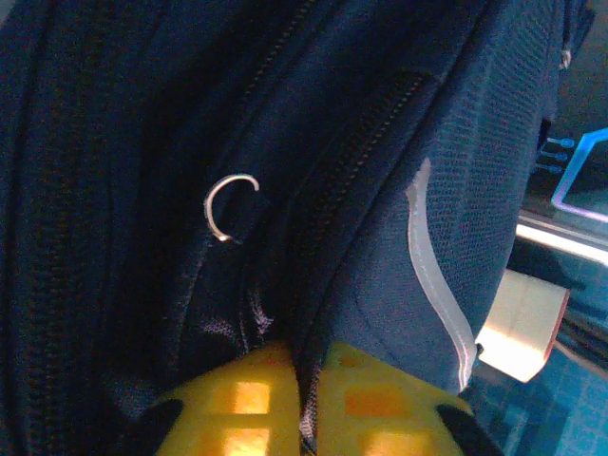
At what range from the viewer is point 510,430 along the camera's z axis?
668mm

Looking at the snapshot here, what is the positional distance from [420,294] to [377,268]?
0.033 metres

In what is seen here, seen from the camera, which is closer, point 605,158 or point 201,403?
point 201,403

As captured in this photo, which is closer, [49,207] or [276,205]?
[49,207]

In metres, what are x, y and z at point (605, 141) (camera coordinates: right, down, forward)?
(0.429, -0.123, 0.520)

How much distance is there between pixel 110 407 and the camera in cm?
8.1

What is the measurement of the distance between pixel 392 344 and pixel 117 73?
110 mm

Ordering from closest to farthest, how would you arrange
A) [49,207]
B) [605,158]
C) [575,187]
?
[49,207], [605,158], [575,187]

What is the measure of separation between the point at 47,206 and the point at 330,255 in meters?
0.051

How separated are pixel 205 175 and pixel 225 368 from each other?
4.0 cm

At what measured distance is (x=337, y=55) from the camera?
83 mm

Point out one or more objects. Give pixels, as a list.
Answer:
- small metal ring (230, 208)

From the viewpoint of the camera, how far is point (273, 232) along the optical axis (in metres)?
0.086

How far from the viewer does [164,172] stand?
0.079 m

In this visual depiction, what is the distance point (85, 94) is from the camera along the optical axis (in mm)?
60

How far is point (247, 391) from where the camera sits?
0.227 feet

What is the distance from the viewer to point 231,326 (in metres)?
0.088

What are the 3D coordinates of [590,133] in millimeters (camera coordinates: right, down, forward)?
(409, -134, 522)
